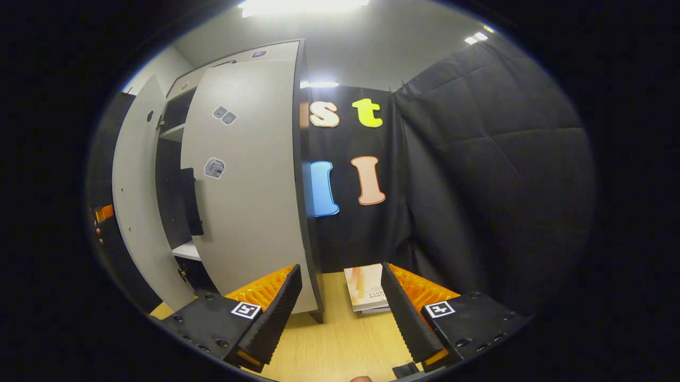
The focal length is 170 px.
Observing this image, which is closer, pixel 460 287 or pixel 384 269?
pixel 384 269

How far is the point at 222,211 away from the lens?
0.896 ft

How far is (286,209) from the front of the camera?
32.7 centimetres

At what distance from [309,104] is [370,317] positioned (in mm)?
1219

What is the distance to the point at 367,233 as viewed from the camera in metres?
0.912

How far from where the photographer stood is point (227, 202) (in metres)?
0.278

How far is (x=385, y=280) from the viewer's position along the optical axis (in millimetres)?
126

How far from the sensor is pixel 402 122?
98.9 cm

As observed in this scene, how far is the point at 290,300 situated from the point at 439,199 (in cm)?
86.5

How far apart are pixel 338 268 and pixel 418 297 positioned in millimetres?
877

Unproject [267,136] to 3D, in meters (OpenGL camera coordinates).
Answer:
(-0.145, 0.133, -0.296)

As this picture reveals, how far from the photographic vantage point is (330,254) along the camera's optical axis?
0.844m

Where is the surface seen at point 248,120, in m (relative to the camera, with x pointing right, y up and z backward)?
(-0.185, 0.172, -0.275)

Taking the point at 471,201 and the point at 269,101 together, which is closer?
the point at 269,101

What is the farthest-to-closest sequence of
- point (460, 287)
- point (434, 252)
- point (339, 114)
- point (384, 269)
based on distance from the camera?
point (339, 114) > point (434, 252) > point (460, 287) > point (384, 269)

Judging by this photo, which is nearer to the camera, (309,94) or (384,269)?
(384,269)

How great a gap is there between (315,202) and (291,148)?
1.559ft

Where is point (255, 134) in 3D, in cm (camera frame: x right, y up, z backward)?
(-16.9, 13.6, -28.6)

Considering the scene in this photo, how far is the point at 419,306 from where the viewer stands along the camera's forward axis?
71 millimetres

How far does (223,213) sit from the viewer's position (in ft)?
0.902

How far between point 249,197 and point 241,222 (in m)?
0.061

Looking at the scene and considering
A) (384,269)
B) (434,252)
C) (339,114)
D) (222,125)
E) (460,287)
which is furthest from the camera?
(339,114)

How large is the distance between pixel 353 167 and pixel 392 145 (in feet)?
1.122
